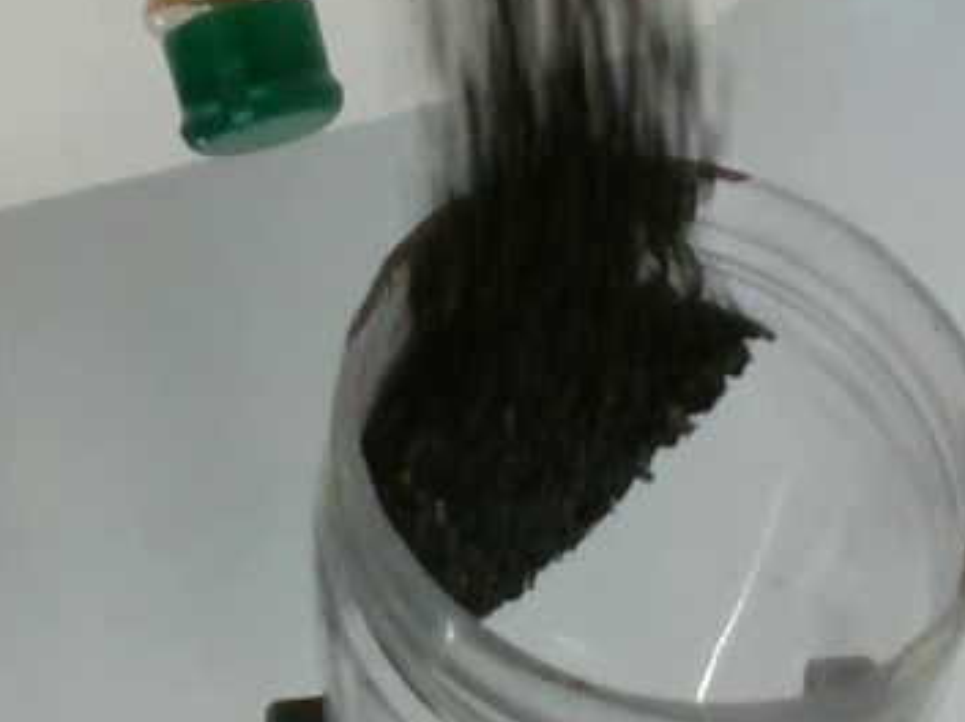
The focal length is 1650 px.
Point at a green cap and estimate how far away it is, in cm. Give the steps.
Pixel: (252, 77)
Opposite edges: (179, 91), (326, 60)
Span in pixels = √((326 - 179)² + (91 - 60)²) = 150 px
Physical span ≈ 3.1 cm
Distance from the camera = focal length × physical span / span in pixels = 1650 × 3.1 / 150 = 34.1 cm
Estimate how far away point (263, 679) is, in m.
1.086
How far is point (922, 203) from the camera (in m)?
0.969
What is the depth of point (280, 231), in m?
1.052
